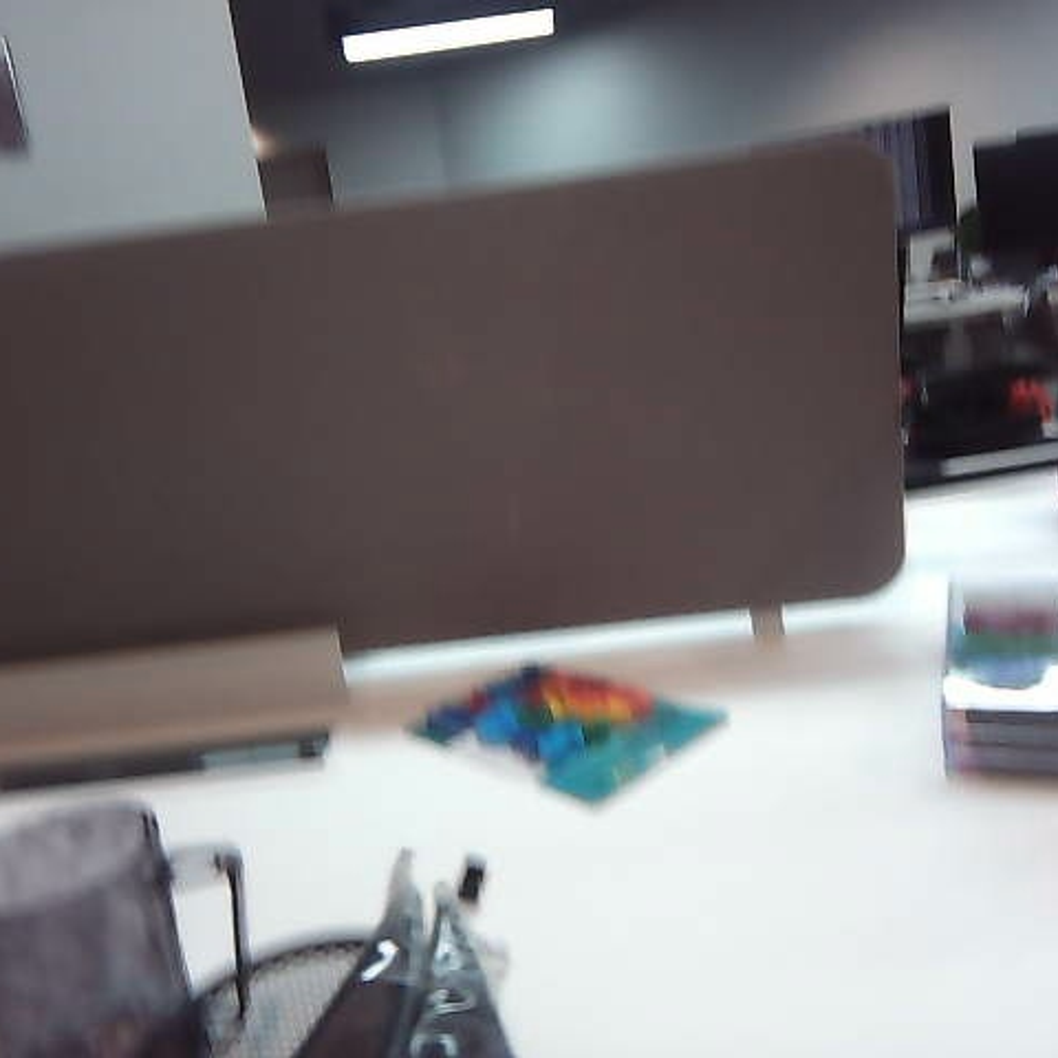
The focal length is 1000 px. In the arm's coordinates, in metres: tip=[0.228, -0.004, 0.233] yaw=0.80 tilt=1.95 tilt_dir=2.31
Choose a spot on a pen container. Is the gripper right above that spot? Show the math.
Pen container: at (274, 992)
Where the gripper would land: below the image
Offset right in the image ≈ -0.120 m
Offset up in the image ≈ 0.280 m
Image right, in the arm's axes = (cos(yaw), sin(yaw)) = (cos(0.80), sin(0.80)) = (0.697, 0.717)
Image up, in the arm's axes = (-sin(yaw), cos(yaw)) = (-0.717, 0.697)
Move = offset right × image right + offset up × image up = -0.120 × (0.697, 0.717) + 0.280 × (-0.717, 0.697) = (-0.284, 0.109) m
Target = tip + move = (0.228, -0.004) + (-0.284, 0.109) = (-0.056, 0.105) m
Distance to move = √((-0.284)² + 0.109²) = 0.304 m
Lined up (within 0.02 m)? 0.304 ≥ 0.02, so no
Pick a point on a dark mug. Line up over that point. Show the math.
Dark mug: at (76, 926)
Where the gripper would land: below the image
Offset right in the image ≈ -0.166 m
Offset up in the image ≈ 0.231 m
Image right, in the arm's axes = (cos(yaw), sin(yaw)) = (cos(0.80), sin(0.80)) = (0.697, 0.717)
Image up, in the arm's axes = (-sin(yaw), cos(yaw)) = (-0.717, 0.697)
Move = offset right × image right + offset up × image up = -0.166 × (0.697, 0.717) + 0.231 × (-0.717, 0.697) = (-0.281, 0.042) m
Target = tip + move = (0.228, -0.004) + (-0.281, 0.042) = (-0.053, 0.038) m
Distance to move = √((-0.281)² + 0.042²) = 0.284 m
Lined up before moving (within 0.02 m)? 0.284 ≥ 0.02, so no
